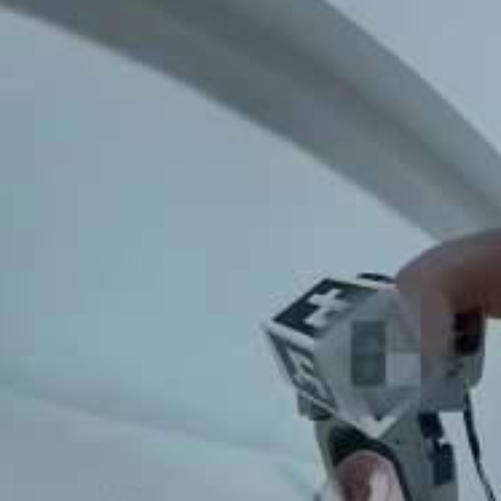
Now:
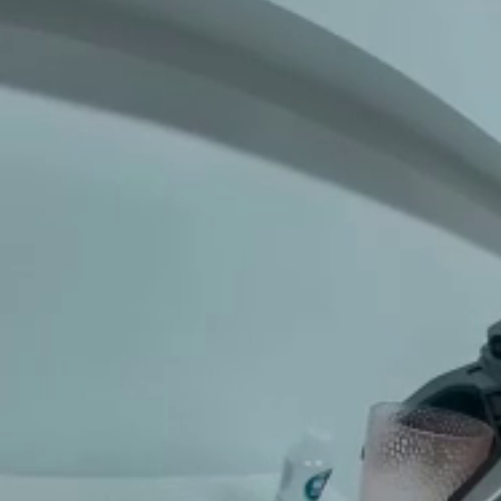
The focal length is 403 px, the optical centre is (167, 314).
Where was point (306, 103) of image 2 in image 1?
[407, 157]
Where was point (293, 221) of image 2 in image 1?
[376, 252]
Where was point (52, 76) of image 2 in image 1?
[219, 87]
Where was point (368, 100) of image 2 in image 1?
[456, 165]
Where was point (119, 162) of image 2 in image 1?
[257, 173]
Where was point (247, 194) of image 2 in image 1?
[348, 222]
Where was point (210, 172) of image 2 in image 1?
[324, 198]
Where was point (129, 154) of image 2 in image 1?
[267, 168]
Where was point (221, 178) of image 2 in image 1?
[331, 204]
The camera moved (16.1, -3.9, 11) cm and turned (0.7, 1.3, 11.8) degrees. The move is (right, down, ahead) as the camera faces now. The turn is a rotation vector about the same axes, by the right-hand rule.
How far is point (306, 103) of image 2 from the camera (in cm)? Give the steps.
Match in image 1: (407, 157)
Lens distortion: too large to triangulate
Depth ≈ 64.0 cm
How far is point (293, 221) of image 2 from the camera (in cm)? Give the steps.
Match in image 1: (376, 252)
Lens distortion: too large to triangulate
Depth ≈ 67.5 cm
